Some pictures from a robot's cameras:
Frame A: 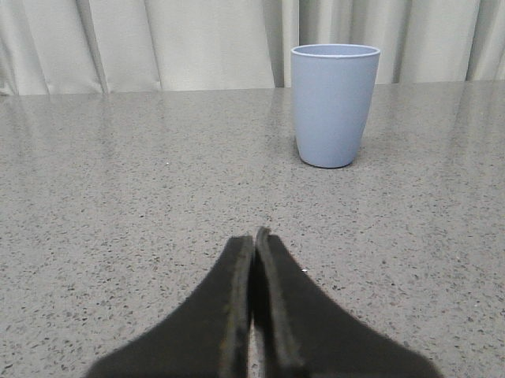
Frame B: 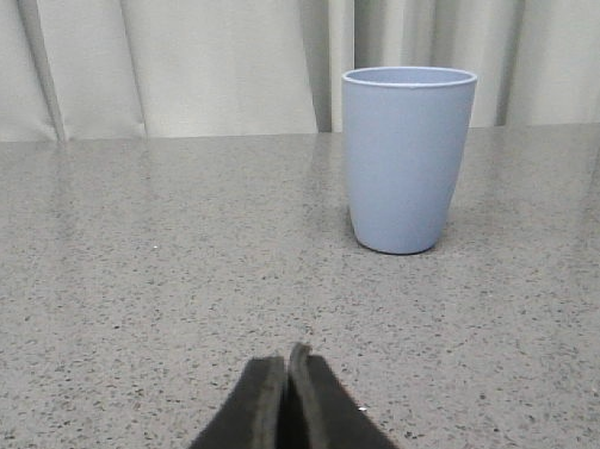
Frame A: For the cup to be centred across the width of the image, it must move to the left.
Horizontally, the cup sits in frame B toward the right.
